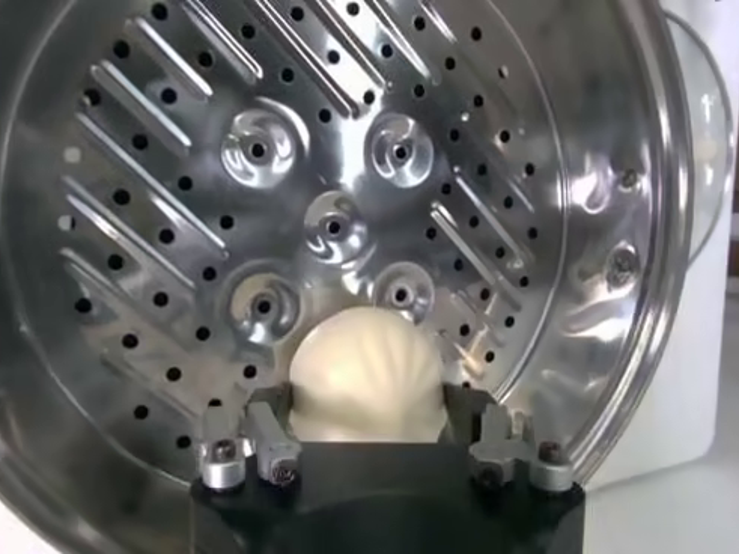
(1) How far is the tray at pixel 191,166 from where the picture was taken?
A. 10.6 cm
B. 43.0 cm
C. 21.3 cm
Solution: C. 21.3 cm
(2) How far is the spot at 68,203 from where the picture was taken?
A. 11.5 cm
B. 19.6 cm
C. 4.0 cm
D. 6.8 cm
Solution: B. 19.6 cm
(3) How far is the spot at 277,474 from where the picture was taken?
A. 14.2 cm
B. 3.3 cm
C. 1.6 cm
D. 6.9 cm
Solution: A. 14.2 cm
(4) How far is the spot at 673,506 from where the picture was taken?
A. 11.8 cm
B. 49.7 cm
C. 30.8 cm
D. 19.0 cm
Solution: B. 49.7 cm
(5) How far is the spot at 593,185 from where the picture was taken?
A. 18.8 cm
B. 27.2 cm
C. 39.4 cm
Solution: B. 27.2 cm
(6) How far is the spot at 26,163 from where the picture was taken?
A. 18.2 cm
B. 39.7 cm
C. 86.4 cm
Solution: A. 18.2 cm
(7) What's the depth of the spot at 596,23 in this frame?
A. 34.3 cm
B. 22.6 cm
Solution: B. 22.6 cm
